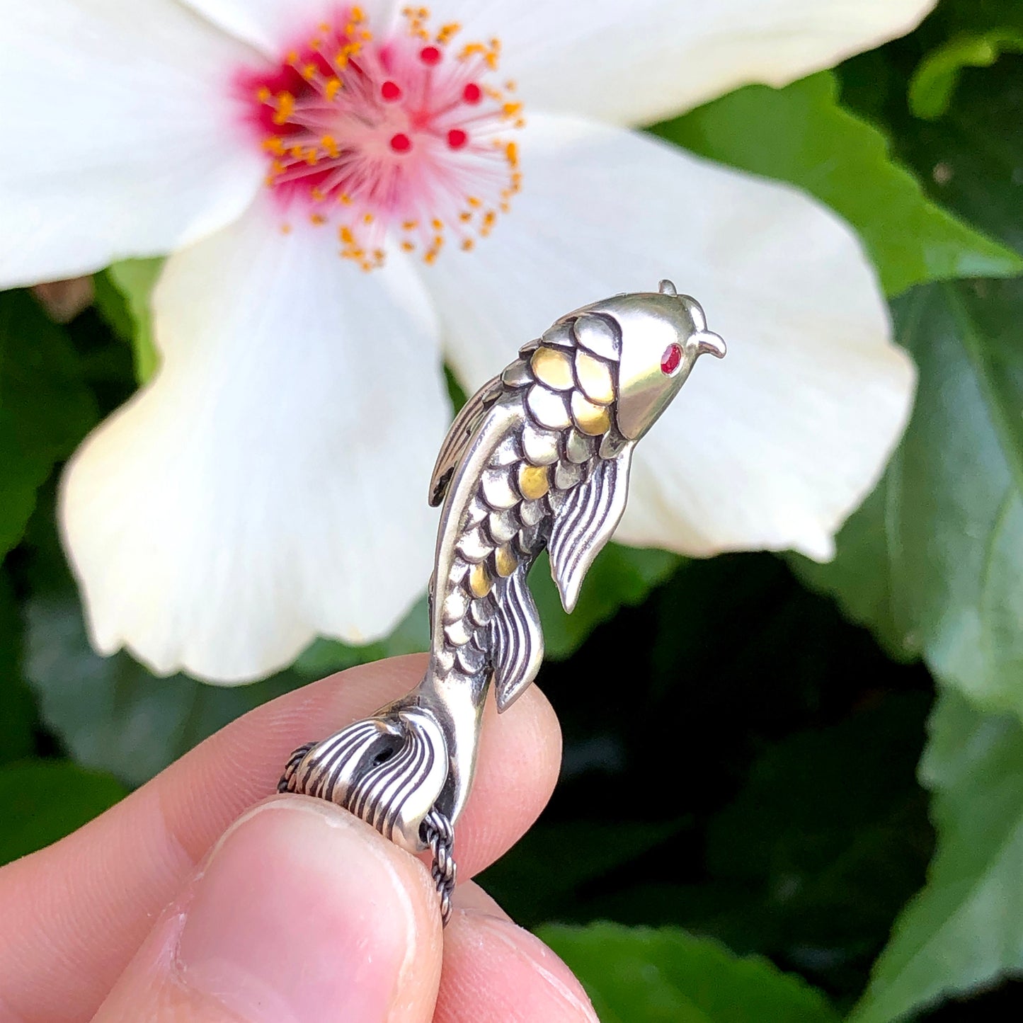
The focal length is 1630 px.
How wide is the pink flower center, so I know how far to open the claw, in centimetres?
=> approx. 2.9 cm
How wide is the silver fish pendant at pixel 493,541, so I know how far to open the claw, in centimetres?
=> approx. 1.4 cm
how far away is the pink flower center at pixel 389,136 from the silver fish pendant at pixel 493,541
Use centimetres.
=> approx. 4.8 cm
real length of the silver fish pendant at pixel 493,541, in centimetres?
=> approx. 5.2 cm
